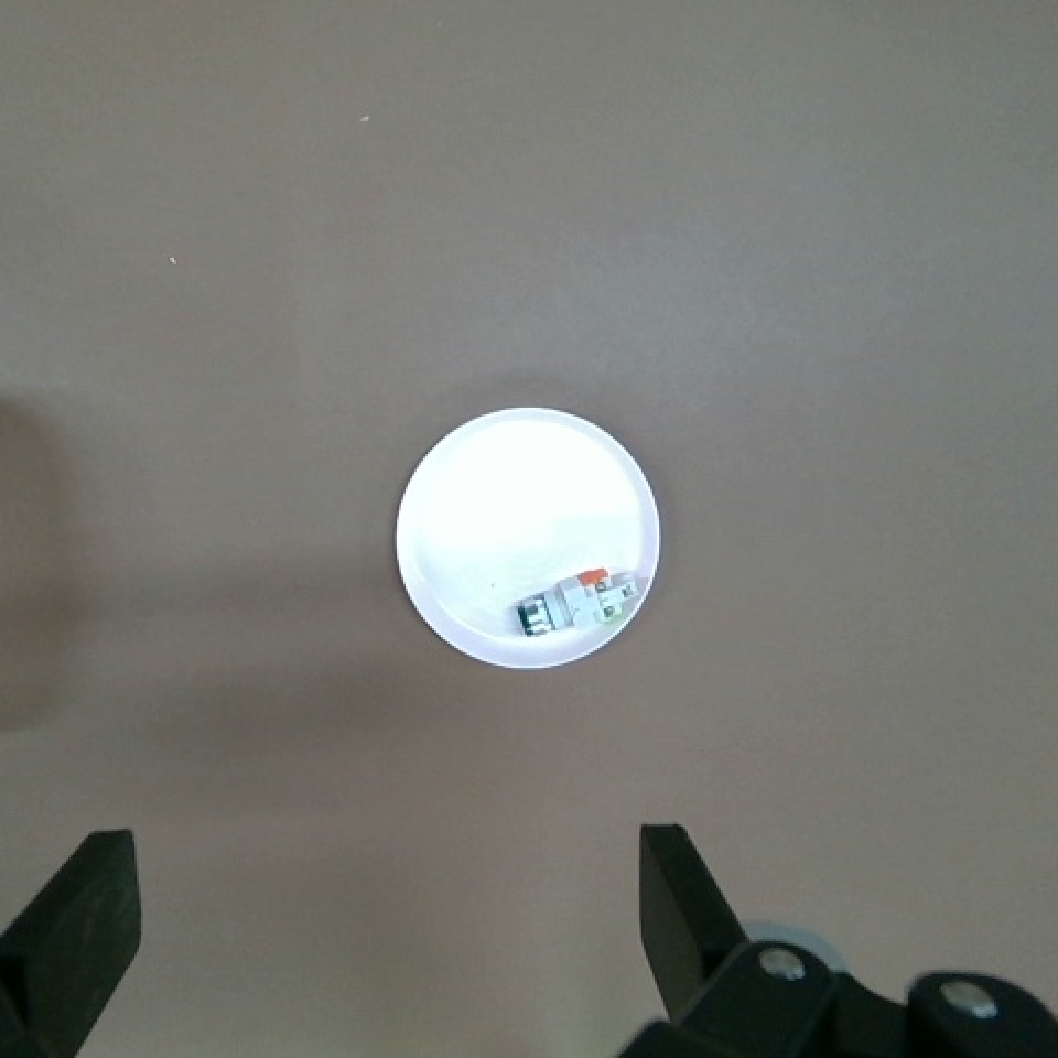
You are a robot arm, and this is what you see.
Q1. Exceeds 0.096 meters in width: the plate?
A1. Yes.

